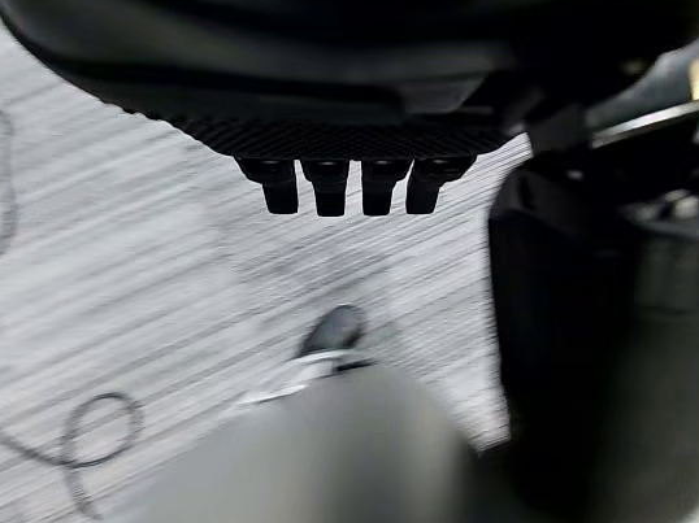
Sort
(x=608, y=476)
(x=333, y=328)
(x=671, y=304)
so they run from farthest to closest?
(x=333, y=328), (x=608, y=476), (x=671, y=304)

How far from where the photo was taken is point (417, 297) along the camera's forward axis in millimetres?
619

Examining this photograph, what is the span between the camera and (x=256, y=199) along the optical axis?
62.7cm

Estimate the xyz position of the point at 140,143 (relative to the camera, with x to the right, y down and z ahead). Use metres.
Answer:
(-0.327, -0.187, 0.633)

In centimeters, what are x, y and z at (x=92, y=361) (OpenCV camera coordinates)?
(-37.9, 14.8, 60.2)

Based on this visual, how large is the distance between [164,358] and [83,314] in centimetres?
13.6

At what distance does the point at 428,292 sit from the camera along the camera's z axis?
24.43 inches

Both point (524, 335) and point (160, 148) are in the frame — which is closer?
point (524, 335)

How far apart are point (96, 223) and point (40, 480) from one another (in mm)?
381

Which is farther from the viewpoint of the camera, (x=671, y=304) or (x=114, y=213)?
(x=114, y=213)

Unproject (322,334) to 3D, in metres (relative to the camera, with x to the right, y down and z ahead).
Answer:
(-0.039, 0.108, 0.592)

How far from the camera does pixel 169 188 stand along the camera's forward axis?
62.4 cm

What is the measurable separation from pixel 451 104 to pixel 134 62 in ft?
0.143

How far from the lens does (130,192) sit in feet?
2.040

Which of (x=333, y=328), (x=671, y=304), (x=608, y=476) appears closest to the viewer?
(x=671, y=304)

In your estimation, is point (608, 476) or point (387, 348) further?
point (387, 348)

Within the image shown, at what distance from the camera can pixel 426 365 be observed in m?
0.609

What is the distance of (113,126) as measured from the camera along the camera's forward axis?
2.084 feet

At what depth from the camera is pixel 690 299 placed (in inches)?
1.90

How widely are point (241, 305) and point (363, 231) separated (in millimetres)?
221

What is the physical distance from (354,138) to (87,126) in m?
0.720

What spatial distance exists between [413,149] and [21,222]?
0.737 m

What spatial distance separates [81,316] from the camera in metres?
0.606
